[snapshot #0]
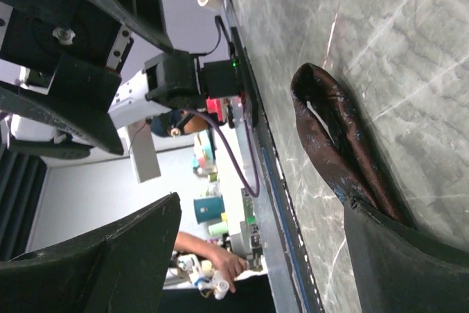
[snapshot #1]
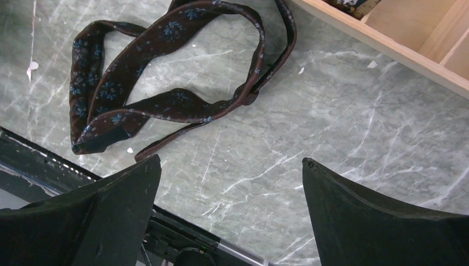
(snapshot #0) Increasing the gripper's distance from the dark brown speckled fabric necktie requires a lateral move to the left.
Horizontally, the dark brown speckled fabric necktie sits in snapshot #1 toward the left.
